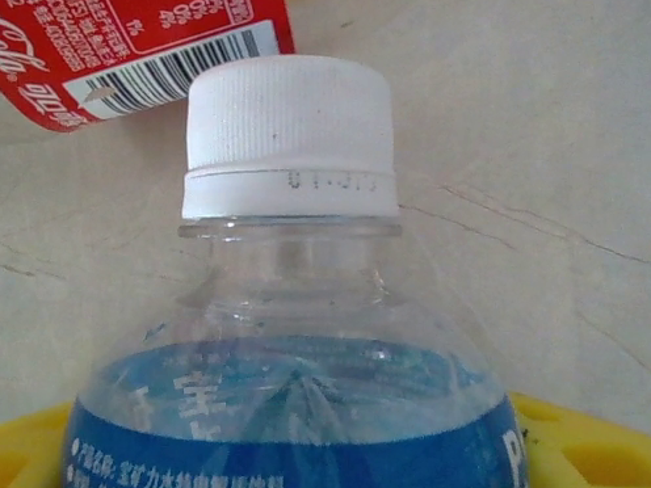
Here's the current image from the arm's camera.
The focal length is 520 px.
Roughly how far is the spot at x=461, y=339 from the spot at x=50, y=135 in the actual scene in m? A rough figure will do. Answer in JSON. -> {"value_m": 0.11}
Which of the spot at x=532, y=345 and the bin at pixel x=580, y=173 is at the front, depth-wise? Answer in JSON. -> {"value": null}
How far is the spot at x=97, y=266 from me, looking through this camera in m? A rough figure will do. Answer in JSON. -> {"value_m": 0.12}
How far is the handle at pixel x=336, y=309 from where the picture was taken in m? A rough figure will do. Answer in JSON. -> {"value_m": null}
